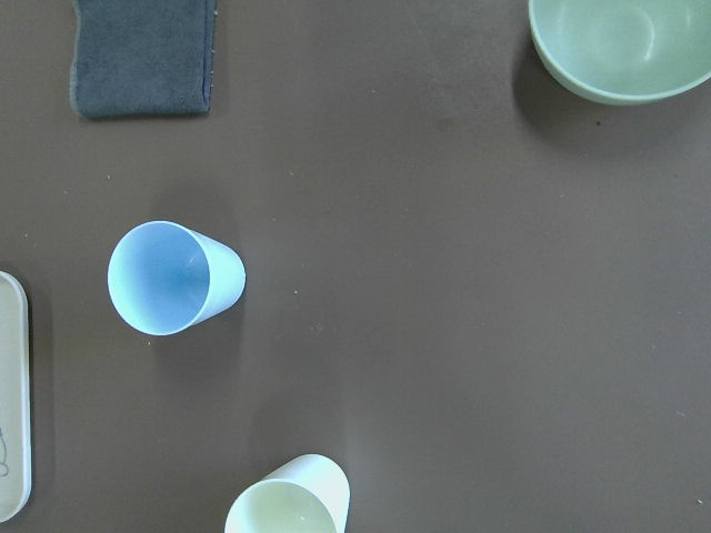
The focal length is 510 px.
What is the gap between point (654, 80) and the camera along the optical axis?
0.35 metres

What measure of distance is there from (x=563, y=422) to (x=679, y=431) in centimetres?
7.7

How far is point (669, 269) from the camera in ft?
1.19

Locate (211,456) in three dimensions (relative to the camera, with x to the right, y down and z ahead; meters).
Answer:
(-0.119, 0.158, 0.421)

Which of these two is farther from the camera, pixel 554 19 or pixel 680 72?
pixel 554 19

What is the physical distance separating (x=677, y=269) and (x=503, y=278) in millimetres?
119

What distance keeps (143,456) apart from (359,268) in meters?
0.24

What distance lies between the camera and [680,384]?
36.0 cm

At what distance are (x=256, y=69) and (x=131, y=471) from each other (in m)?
0.35

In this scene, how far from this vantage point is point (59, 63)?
18.11 inches

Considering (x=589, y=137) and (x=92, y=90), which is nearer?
(x=589, y=137)

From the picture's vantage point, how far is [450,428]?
0.39 m

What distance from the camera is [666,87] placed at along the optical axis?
331 mm

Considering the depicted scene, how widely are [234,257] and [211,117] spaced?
12.3cm

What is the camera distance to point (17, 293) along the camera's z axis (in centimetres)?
44.8

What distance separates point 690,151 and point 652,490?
9.51 inches

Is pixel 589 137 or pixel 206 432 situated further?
pixel 206 432

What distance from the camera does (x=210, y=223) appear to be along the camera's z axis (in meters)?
0.43

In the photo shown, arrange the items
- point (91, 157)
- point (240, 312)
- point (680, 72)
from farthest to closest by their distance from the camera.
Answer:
1. point (91, 157)
2. point (240, 312)
3. point (680, 72)

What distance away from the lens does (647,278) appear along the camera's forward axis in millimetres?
366

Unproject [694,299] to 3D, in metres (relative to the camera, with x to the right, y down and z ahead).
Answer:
(0.238, 0.024, 0.360)

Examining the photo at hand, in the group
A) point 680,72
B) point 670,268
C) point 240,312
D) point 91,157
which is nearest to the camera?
point 680,72

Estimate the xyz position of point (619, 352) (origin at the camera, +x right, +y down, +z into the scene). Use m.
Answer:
(0.188, 0.063, 0.368)
